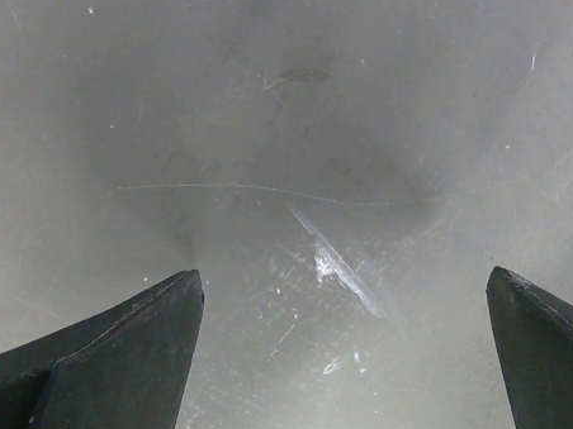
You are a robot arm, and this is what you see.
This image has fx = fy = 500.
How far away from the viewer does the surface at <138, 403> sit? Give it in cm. 10.9 centimeters
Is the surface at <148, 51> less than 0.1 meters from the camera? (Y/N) N
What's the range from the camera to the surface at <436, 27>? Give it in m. 0.144 meters
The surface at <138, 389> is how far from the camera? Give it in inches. 4.3 inches
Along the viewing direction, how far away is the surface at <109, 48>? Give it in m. 0.136 meters
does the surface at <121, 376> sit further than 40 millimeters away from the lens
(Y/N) Y
